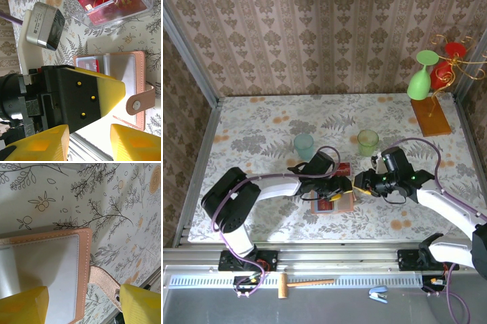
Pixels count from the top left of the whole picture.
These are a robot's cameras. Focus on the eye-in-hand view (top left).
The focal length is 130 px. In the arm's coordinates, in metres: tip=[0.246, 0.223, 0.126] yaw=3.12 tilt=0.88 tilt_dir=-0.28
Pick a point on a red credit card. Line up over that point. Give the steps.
Red credit card: at (88, 64)
Going straight down, the gripper lands at: (138, 104)
Offset right in the picture ≈ -0.114 m
Offset up in the picture ≈ 0.031 m
Picture right, in the arm's axes = (cos(yaw), sin(yaw)) = (cos(3.12), sin(3.12)) = (-1.000, 0.022)
Picture up, in the arm's axes = (-sin(yaw), cos(yaw)) = (-0.022, -1.000)
Move = offset right * picture right + offset up * picture up = -0.114 * (-1.000, 0.022) + 0.031 * (-0.022, -1.000) = (0.113, -0.034) m
Goal = tip + move = (0.246, 0.223) + (0.113, -0.034) = (0.359, 0.189) m
Distance to move = sqrt(0.113^2 + (-0.034)^2) = 0.118 m
Lined up before the move (within 0.02 m)? 0.118 >= 0.02, so no
